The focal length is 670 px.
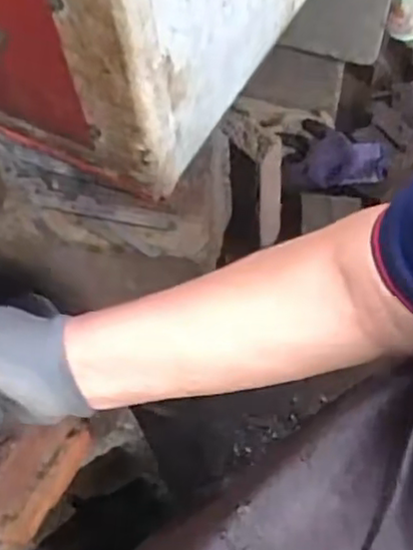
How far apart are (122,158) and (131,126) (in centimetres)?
5.6

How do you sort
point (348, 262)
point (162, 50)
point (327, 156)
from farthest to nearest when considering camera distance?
point (327, 156), point (162, 50), point (348, 262)

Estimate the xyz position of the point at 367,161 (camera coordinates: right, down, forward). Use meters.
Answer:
(0.270, -0.186, 1.123)

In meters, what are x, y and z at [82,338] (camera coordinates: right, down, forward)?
(-0.078, 0.042, 0.436)

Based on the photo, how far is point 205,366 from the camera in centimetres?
42.4

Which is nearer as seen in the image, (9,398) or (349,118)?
(9,398)

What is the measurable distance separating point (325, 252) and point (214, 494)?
0.575m

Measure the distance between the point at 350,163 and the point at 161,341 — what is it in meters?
0.783

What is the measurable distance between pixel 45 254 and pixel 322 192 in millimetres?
516

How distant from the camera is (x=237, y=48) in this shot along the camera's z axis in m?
0.685

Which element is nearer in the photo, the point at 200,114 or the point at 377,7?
the point at 200,114

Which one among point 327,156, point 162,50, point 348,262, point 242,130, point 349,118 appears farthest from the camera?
point 349,118

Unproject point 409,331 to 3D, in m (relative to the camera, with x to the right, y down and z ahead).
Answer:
(0.121, 0.033, 0.386)

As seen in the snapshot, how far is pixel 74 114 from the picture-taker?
2.165 ft

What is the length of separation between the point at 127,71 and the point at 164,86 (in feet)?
0.148

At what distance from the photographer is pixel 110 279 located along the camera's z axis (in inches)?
30.84

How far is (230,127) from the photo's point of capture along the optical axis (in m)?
0.920

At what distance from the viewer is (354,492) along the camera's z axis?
438 millimetres

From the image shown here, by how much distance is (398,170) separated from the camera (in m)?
1.119

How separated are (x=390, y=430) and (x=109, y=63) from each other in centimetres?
35.7

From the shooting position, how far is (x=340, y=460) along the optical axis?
440 millimetres

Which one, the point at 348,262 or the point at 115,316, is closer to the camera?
the point at 348,262

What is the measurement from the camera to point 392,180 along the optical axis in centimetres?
111.0
